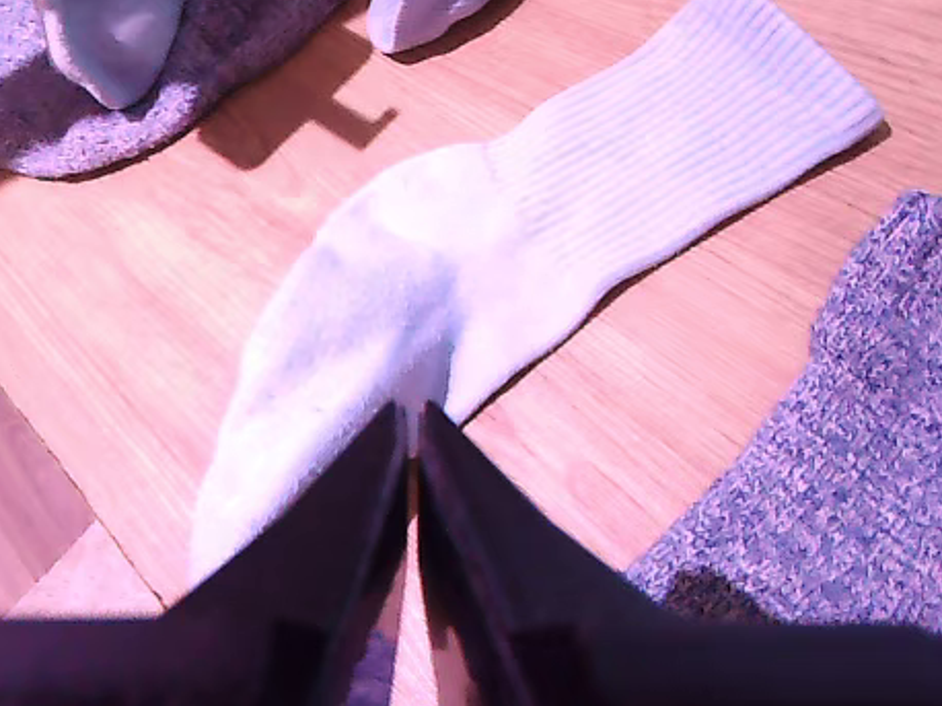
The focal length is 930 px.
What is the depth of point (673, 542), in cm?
21.6
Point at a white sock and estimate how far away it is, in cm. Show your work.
Position in the image: (476, 252)
Endpoints: (218, 443), (799, 28)
Apparent size = sqrt((799 - 218)**2 + (443 - 28)**2) = 714 px
Actual size ~ 20.1 cm
Distance from the camera = focal length * actual size / apparent size = 930 * 20.1 / 714 = 26.2 cm
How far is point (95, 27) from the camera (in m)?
0.327
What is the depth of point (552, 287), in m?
0.263
